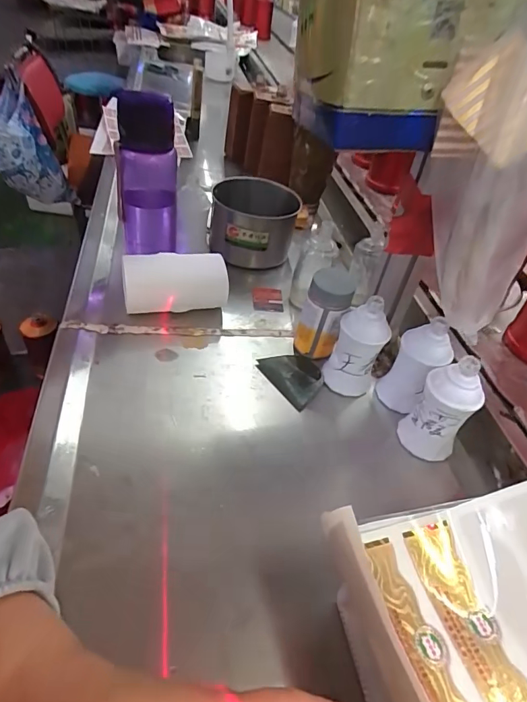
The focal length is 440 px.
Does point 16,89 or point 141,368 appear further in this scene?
point 16,89

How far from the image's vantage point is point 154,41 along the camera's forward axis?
1.904m

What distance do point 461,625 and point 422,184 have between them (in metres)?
0.382

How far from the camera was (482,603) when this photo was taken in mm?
310

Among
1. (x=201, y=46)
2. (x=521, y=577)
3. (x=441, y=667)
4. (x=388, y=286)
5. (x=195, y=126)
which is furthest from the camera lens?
(x=201, y=46)

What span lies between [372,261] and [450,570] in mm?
399

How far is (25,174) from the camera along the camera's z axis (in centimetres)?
117.7

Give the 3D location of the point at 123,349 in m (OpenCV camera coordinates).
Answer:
(-0.167, -0.002, 0.521)

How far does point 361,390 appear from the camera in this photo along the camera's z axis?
52.3 centimetres

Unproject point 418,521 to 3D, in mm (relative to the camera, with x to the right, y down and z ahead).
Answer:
(117, 130, 332)

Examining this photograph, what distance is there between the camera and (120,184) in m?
0.567

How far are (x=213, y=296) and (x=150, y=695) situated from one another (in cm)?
45.8

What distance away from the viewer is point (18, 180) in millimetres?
1179

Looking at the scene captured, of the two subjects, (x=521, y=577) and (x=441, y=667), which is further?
(x=521, y=577)

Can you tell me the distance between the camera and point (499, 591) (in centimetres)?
31.8

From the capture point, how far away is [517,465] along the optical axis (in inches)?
17.48

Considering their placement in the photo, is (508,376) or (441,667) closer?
(441,667)

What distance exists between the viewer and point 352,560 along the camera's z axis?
25.7cm

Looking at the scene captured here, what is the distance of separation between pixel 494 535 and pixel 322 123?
0.360m

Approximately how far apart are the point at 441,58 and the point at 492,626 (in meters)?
0.408

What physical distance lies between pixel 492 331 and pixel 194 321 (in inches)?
15.85

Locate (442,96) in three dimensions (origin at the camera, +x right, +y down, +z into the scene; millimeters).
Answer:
(135, -193, 331)

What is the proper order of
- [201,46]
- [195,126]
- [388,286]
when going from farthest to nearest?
[201,46] > [195,126] > [388,286]
